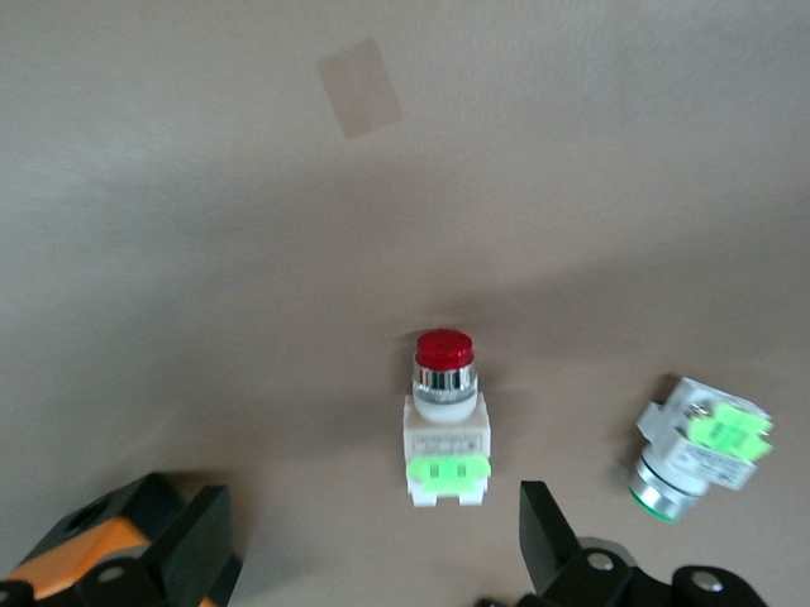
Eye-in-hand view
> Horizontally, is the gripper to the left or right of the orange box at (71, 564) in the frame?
Right.
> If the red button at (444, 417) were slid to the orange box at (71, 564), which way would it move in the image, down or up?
Down.
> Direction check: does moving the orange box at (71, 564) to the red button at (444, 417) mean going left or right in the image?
Right.
